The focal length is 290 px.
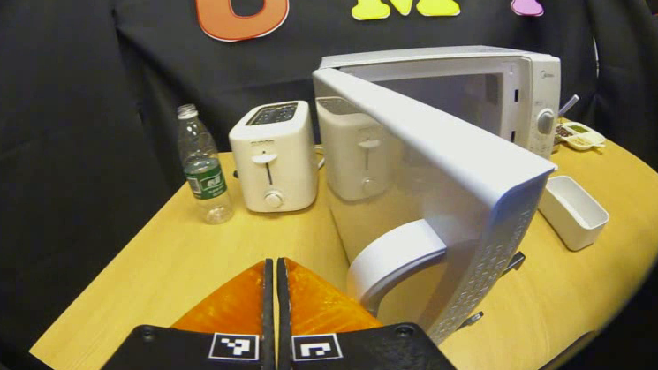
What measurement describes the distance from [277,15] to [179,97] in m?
0.390

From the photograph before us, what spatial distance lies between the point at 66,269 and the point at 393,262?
2.738 feet

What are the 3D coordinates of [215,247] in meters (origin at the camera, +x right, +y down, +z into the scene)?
(-0.170, 0.117, 0.406)

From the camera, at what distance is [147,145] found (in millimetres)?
712

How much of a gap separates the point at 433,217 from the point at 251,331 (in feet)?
0.302

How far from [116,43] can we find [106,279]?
691 millimetres

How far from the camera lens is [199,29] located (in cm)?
59.5

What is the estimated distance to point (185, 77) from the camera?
2.138ft

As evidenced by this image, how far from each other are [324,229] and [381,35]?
62.1 centimetres

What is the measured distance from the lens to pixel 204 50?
2.065ft

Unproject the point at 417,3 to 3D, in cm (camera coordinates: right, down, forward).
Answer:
(28.9, -57.3, 63.7)

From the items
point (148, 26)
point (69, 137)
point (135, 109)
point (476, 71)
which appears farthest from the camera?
point (135, 109)

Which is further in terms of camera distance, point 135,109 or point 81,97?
point 135,109

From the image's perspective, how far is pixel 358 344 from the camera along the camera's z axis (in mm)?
74

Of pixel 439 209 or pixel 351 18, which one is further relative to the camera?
pixel 351 18

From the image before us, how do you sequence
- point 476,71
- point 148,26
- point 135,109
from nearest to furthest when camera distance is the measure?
point 476,71, point 148,26, point 135,109

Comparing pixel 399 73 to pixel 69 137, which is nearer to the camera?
pixel 399 73

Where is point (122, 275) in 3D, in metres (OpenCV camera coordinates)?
(-0.301, 0.178, 0.330)

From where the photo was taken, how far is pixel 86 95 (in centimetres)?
48.7

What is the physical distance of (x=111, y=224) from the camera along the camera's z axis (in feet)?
2.063

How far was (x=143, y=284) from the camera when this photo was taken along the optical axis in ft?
1.057

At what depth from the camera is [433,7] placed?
0.644m

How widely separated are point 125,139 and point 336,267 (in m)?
0.689
